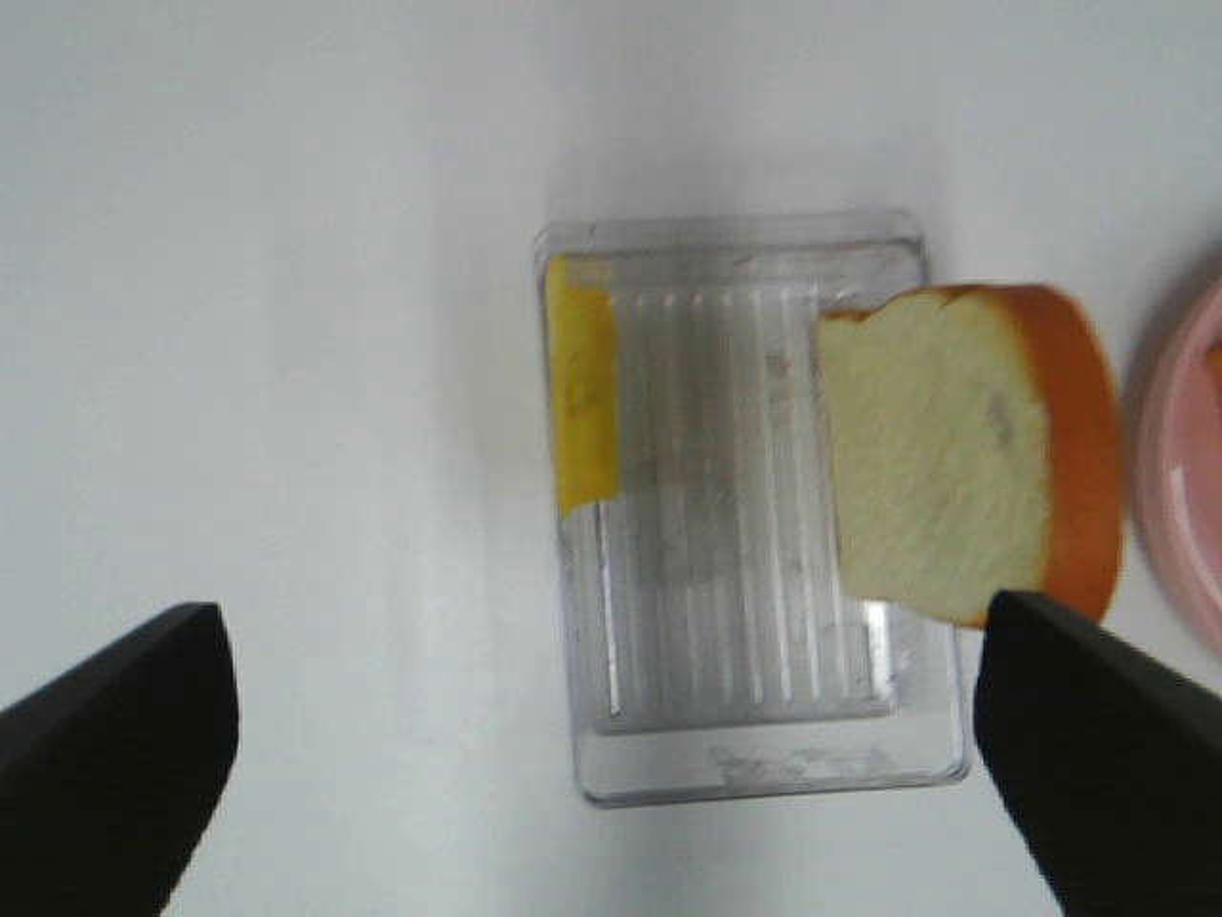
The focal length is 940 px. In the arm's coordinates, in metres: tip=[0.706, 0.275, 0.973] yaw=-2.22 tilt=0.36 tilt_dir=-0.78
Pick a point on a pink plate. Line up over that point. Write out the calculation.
Pink plate: pixel (1180, 411)
Where the gripper would land: (565, 507)
Error right in the image: about 0.239 m
Error up in the image: about 0.037 m
Image right, in the arm's axes = (cos(yaw), sin(yaw)) = (cos(-2.22), sin(-2.22)) = (-0.605, -0.797)
Image up, in the arm's axes = (-sin(yaw), cos(yaw)) = (0.797, -0.605)
Move = error right * image right + error up * image up = 0.239 * (-0.605, -0.797) + 0.037 * (0.797, -0.605) = (-0.115, -0.213) m
Target = tip + move = (0.706, 0.275) + (-0.115, -0.213) = (0.591, 0.062) m
Length of the move = sqrt((-0.115)^2 + (-0.213)^2) = 0.242 m
Lined up to begin with (within 0.02 m)? 0.242 >= 0.02, so no
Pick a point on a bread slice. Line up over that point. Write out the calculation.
Bread slice: pixel (969, 402)
Where the gripper would land: (565, 507)
Error right in the image: about 0.109 m
Error up in the image: about 0.037 m
Image right, in the arm's axes = (cos(yaw), sin(yaw)) = (cos(-2.22), sin(-2.22)) = (-0.605, -0.797)
Image up, in the arm's axes = (-sin(yaw), cos(yaw)) = (0.797, -0.605)
Move = error right * image right + error up * image up = 0.109 * (-0.605, -0.797) + 0.037 * (0.797, -0.605) = (-0.036, -0.109) m
Target = tip + move = (0.706, 0.275) + (-0.036, -0.109) = (0.670, 0.166) m
Length of the move = sqrt((-0.036)^2 + (-0.109)^2) = 0.115 m
Lined up to begin with (within 0.02 m)? 0.115 >= 0.02, so no
